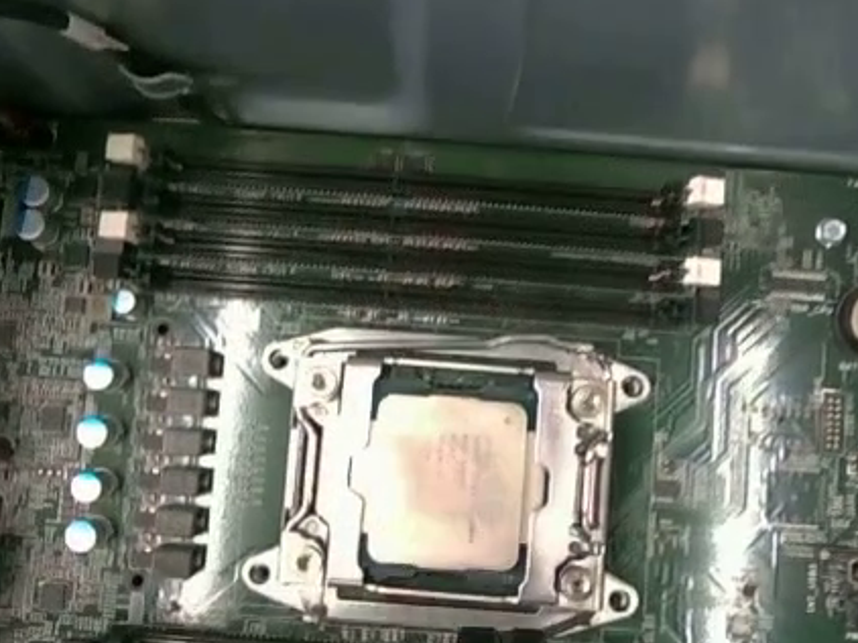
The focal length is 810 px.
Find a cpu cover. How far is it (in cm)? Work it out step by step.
Position in the image: (570, 471)
Endpoints: (286, 473), (609, 490)
Span in the image = √((609 − 286)² + (490 − 473)²) = 323 px
Physical span ≈ 8.3 cm
Distance = focal length × physical span / span in the image = 810 × 8.3 / 323 = 20.8 cm
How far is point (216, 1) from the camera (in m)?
0.164
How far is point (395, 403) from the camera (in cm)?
20.6
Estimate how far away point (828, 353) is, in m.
0.216
